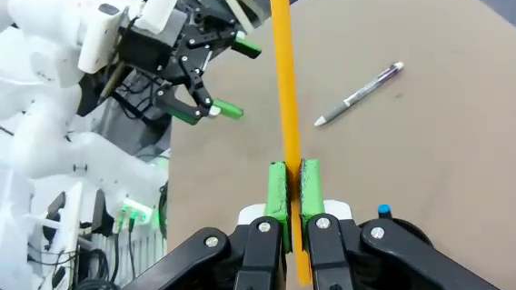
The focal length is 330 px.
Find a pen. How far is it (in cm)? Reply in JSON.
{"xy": [356, 97], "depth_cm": 42.1}
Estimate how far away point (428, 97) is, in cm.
37.2
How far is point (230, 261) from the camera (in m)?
0.090
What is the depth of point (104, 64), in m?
0.314
